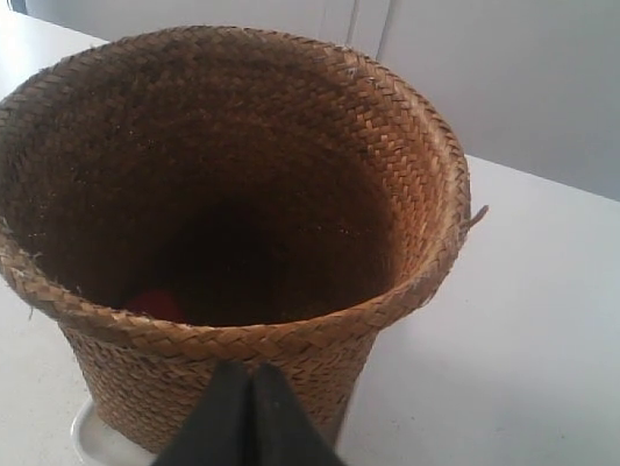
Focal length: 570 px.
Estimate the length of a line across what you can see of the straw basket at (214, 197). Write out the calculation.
True span ≈ 32.7 cm
Edges: (141, 35), (336, 438)
Span in the image = √((336 - 141)² + (438 - 35)²) = 448 px
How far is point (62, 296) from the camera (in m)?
0.234
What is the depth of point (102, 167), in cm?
39.7
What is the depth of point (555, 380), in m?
0.488
